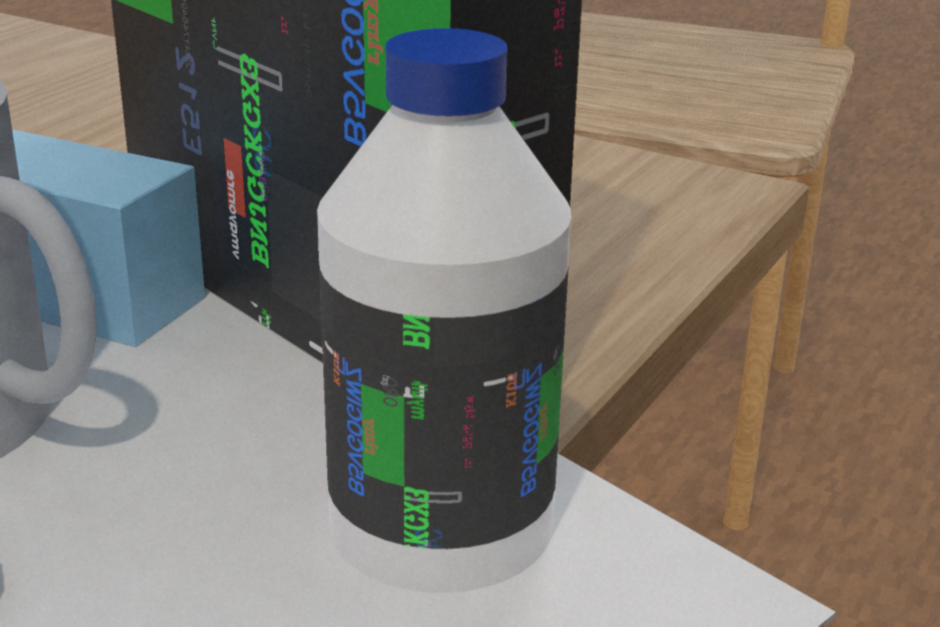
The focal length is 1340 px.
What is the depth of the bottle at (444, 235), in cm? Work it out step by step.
Physical size ~ 15.1 cm
Edge pixels: (444, 28), (444, 592)
Size in the image = 592 - 28 = 564 px
Depth = focal length * physical size / size in the image = 1340 * 15.1 / 564 = 35.9 cm
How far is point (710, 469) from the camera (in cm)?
163.8
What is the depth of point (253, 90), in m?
0.456
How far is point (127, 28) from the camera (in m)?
0.509
